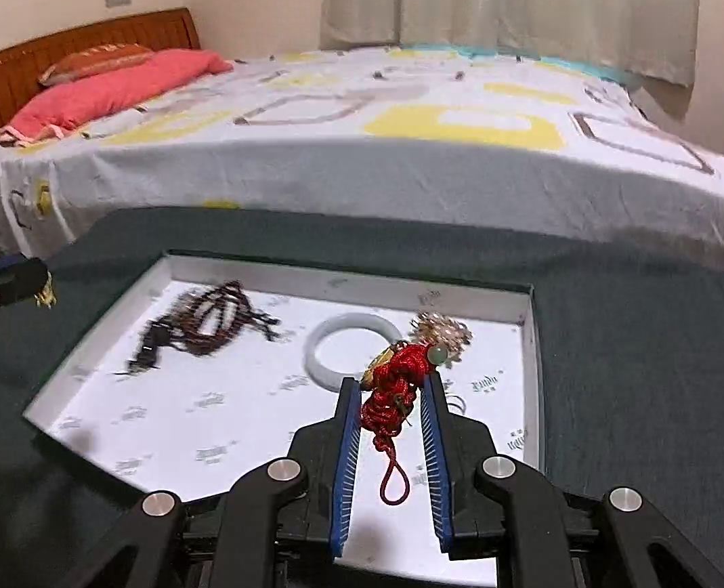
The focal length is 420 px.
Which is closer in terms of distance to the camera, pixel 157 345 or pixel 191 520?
pixel 191 520

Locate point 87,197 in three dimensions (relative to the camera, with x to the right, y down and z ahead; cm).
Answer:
(-53.2, -18.1, 65.8)

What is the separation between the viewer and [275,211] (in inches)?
20.03

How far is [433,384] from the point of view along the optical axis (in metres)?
0.115

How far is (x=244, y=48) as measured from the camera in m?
1.833

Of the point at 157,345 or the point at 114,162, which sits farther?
the point at 114,162

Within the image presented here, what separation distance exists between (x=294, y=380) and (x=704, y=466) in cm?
28.0

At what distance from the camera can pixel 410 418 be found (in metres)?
0.240

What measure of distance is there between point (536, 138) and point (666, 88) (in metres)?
1.563

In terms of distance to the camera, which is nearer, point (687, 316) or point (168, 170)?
point (687, 316)

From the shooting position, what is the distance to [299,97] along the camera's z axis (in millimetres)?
768

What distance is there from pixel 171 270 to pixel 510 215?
14.22 inches

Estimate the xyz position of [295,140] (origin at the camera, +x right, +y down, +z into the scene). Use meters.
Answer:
(-0.087, -0.195, 0.503)

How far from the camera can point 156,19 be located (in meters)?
1.579

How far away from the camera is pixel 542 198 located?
1.371 ft

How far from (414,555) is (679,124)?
204.1cm

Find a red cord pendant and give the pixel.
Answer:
(397, 375)

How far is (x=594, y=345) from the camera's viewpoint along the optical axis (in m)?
0.282
